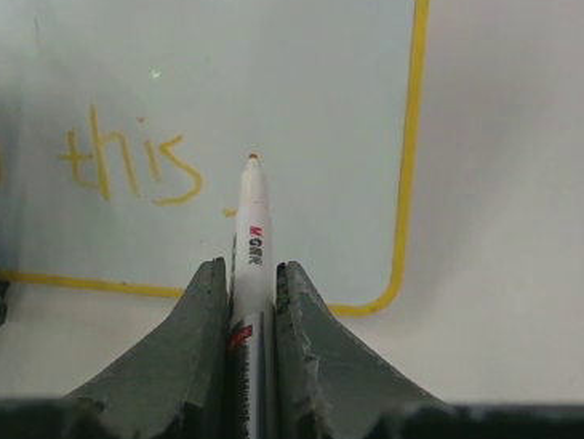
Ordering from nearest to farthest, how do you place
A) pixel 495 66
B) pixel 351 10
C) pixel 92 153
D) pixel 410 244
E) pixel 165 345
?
pixel 165 345
pixel 351 10
pixel 92 153
pixel 410 244
pixel 495 66

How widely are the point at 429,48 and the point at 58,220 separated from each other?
0.308 meters

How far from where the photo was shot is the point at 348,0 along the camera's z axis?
1.038 ft

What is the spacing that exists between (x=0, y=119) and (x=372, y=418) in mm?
352

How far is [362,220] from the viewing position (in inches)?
14.06

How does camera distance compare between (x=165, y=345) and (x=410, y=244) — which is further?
(x=410, y=244)

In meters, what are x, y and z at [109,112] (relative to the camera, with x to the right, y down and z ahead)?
(-0.096, -0.056, 0.358)

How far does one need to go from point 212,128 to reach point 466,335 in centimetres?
18.7

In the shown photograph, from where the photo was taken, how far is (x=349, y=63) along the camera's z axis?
0.327m

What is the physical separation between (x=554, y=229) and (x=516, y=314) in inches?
2.66

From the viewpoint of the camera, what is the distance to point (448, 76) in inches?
20.28

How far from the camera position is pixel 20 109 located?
36.7 centimetres

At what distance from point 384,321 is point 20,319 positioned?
0.216m

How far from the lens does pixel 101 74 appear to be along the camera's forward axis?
1.152ft

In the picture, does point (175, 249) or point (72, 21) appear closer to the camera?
point (72, 21)

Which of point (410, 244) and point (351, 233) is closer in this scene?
point (351, 233)

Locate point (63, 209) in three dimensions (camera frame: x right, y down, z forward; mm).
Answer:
(-129, -6, 383)

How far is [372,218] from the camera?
1.169ft

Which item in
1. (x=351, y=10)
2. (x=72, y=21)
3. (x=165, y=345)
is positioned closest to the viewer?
(x=165, y=345)

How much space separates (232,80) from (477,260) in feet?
0.627

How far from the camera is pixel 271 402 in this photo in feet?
0.339

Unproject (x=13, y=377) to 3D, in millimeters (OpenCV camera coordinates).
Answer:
(-159, 90, 389)

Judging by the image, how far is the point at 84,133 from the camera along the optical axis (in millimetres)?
365
